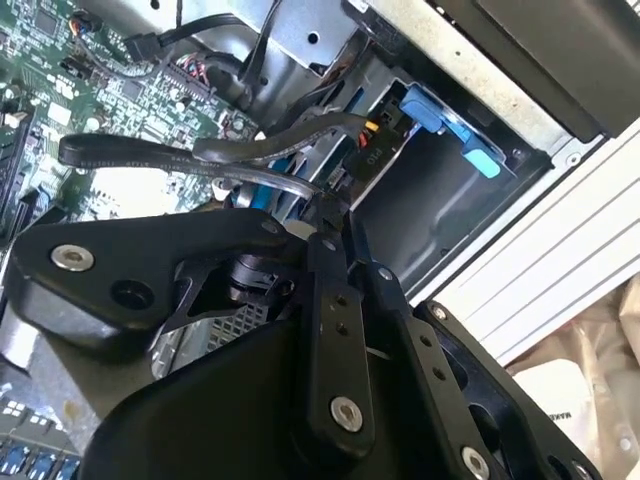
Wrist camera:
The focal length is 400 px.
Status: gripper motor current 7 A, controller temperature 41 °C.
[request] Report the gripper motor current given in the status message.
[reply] The gripper motor current is 7 A.
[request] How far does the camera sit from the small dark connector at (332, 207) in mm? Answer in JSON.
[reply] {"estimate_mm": 144}
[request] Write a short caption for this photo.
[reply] A black robotic gripper reaches into an open computer case full of cables.
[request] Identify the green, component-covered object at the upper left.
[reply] It is a printed circuit board, likely the computer's motherboard.
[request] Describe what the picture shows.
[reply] A black gripper with silver screws is held over the inside of an open computer, with dark cables, a green circuit board, a metal bay with a blue plastic piece, and crumpled brown material off to the right.
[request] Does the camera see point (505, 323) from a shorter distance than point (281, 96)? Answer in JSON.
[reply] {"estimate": false}
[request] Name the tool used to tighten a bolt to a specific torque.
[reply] A torque wrench
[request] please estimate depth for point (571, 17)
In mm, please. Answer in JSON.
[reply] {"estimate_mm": 118}
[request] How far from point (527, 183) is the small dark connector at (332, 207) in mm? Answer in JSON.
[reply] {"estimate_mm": 80}
